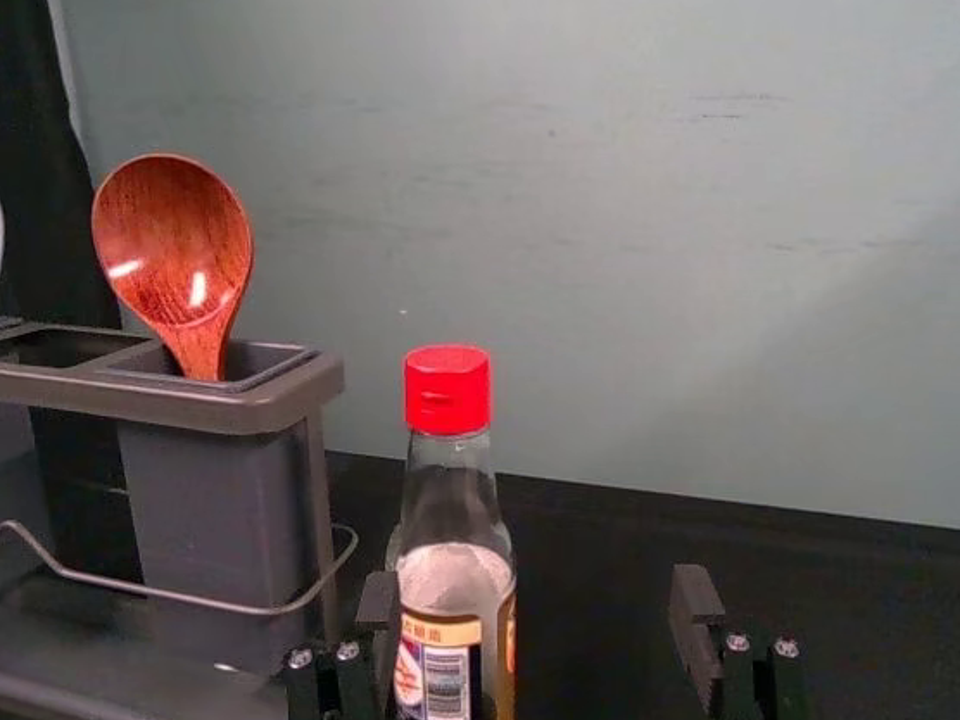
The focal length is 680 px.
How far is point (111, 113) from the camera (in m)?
0.86
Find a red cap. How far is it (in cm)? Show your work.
Location: (446, 373)
Edges: (446, 345), (449, 433)
Span in the image = √((449 − 446)² + (433 − 345)²) = 88 px
Actual span ≈ 3.0 cm
Depth = focal length × actual span ÷ span in the image = 680 × 3.0 ÷ 88 = 23.2 cm
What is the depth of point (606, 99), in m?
0.70
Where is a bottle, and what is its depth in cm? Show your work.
Location: (453, 549)
Edges: (394, 549), (511, 549)
Span in the image = 511 − 394 = 117 px
Actual span ≈ 4.3 cm
Depth = focal length × actual span ÷ span in the image = 680 × 4.3 ÷ 117 = 25.0 cm
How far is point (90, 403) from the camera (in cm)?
23.4
